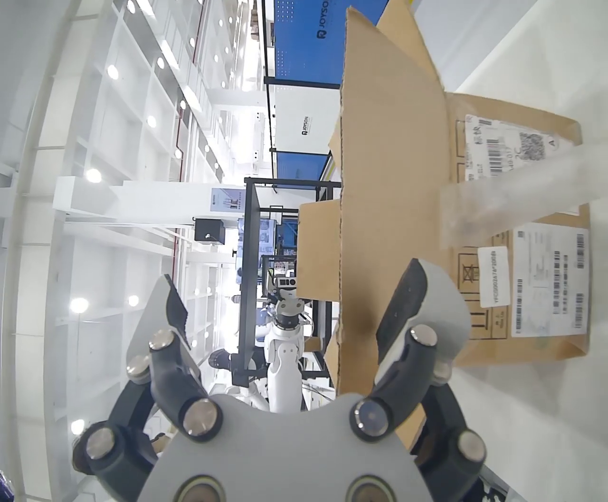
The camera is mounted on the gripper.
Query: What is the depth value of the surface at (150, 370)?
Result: 72 mm
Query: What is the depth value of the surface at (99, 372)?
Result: 3569 mm
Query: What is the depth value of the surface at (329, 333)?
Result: 881 mm
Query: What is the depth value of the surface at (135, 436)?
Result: 64 mm
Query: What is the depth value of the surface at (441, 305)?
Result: 79 mm
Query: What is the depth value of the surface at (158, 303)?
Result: 96 mm
